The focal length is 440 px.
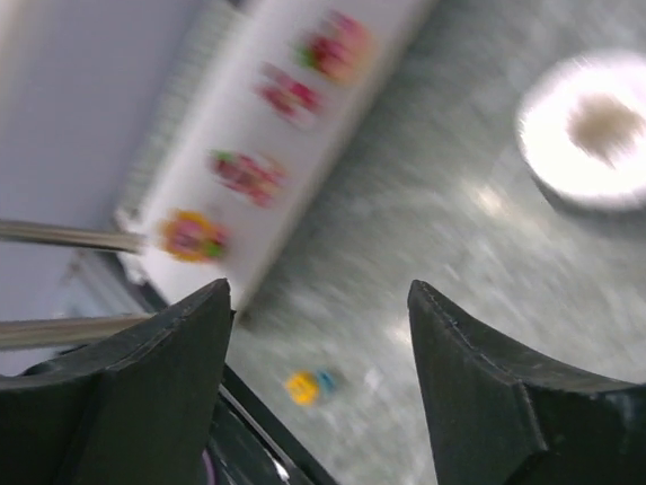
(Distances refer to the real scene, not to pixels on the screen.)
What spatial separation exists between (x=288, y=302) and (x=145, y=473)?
44.4cm

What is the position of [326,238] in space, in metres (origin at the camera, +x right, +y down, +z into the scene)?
(0.004, -0.005, 0.509)

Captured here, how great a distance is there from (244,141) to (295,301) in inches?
7.62

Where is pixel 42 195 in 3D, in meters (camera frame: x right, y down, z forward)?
(-0.419, -0.070, 0.664)

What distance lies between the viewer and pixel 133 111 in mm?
688

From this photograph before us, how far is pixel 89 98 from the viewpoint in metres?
0.636

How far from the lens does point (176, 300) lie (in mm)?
534

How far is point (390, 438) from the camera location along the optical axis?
0.447 meters

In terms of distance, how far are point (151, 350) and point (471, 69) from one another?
0.441 m

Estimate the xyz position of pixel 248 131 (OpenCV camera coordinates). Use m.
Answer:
(-0.084, -0.126, 0.501)

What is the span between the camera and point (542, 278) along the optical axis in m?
0.387

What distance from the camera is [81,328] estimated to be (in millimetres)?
380

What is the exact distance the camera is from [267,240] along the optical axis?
18.60 inches

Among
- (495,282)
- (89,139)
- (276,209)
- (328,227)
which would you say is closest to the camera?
(495,282)

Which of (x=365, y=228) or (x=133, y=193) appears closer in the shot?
(x=365, y=228)

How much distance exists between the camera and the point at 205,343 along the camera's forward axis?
12.2 centimetres

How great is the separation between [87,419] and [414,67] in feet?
1.568

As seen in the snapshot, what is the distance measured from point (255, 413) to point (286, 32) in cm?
44.7

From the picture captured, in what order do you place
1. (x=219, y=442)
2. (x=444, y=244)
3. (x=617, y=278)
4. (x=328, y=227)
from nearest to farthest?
(x=617, y=278) < (x=444, y=244) < (x=328, y=227) < (x=219, y=442)

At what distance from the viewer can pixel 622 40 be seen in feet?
1.216

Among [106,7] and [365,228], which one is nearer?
[365,228]

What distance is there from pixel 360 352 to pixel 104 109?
0.515 metres
